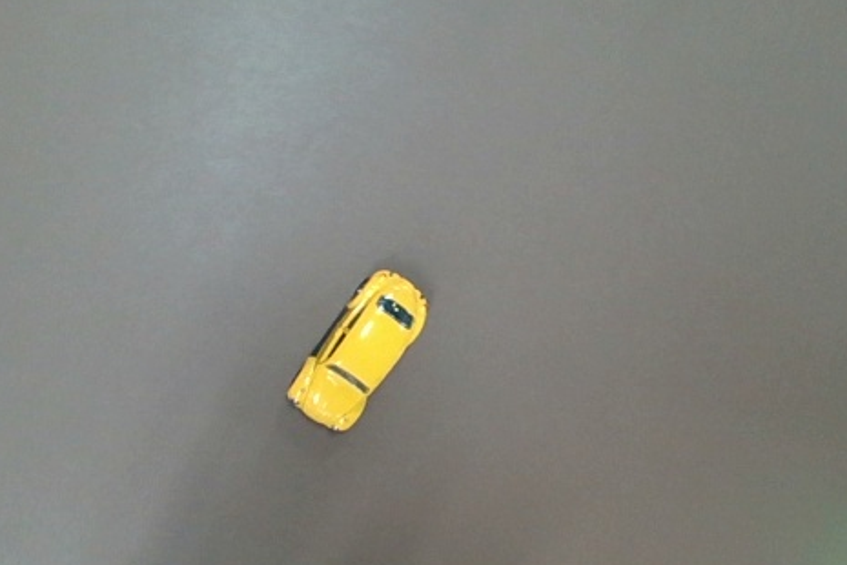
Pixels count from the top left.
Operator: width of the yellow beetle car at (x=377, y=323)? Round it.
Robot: Just about 2 inches.
